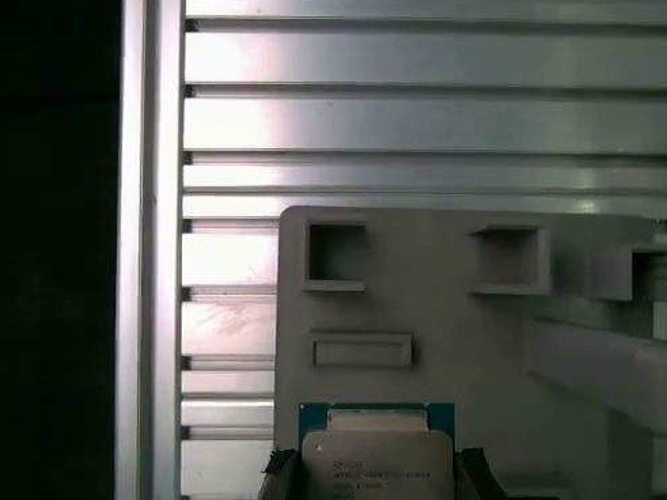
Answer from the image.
Q: the camera and the spot at (x=553, y=135) more than 40 cm apart? (yes/no)
A: no
Q: Of the spot at (x=334, y=19) and the spot at (x=40, y=180), which sits deeper in the scene?
A: the spot at (x=40, y=180)
Q: Depth estimate for the spot at (x=466, y=367), please.
A: 30.4 cm
Q: Checking: how far is the spot at (x=553, y=135) from the spot at (x=40, y=180)?
A: 112.1 cm
Q: The spot at (x=279, y=95) or the spot at (x=102, y=199): which one is farther away from the camera?
A: the spot at (x=102, y=199)
Q: Looking at this photo, what's the depth of the spot at (x=82, y=253)?
A: 114.1 cm
Q: Measure the straight-line distance from the spot at (x=102, y=199) to the spot at (x=466, y=367).
A: 102.8 cm
